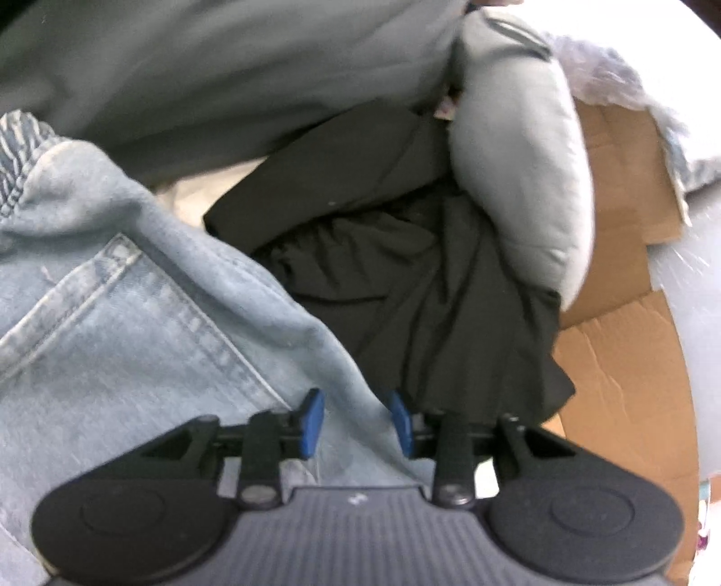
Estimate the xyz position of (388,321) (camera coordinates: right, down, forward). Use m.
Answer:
(0.014, 0.007, 0.182)

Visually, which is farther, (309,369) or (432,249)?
(432,249)

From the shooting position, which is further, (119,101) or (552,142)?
(552,142)

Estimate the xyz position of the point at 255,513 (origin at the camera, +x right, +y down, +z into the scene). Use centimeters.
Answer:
(-2.0, 3.7, 5.0)

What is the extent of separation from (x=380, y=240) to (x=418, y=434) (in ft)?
0.376

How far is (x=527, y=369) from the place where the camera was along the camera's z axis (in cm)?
18.6

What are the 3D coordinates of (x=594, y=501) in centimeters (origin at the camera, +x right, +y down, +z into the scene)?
(4.6, 3.8, 4.5)

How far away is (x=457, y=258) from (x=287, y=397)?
0.402 feet

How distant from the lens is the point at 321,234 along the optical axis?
0.566 feet

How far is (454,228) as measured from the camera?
19.1 cm

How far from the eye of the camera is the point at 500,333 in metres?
0.187

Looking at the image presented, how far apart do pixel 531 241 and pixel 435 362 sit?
0.093 meters

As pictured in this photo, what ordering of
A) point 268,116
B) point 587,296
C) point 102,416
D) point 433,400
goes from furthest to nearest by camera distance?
point 587,296 → point 433,400 → point 268,116 → point 102,416

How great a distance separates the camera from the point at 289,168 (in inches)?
6.18

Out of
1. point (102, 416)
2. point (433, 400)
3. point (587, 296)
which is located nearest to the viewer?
point (102, 416)

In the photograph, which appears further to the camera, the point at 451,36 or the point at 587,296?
the point at 587,296

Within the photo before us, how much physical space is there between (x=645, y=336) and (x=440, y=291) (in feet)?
1.228

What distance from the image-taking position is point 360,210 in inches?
7.10

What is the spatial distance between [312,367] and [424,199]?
0.135 metres

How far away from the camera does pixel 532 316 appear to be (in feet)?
0.633

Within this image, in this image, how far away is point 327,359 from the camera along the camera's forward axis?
0.421 feet

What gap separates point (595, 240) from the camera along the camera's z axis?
12.88 inches

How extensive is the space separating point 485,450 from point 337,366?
6.4cm
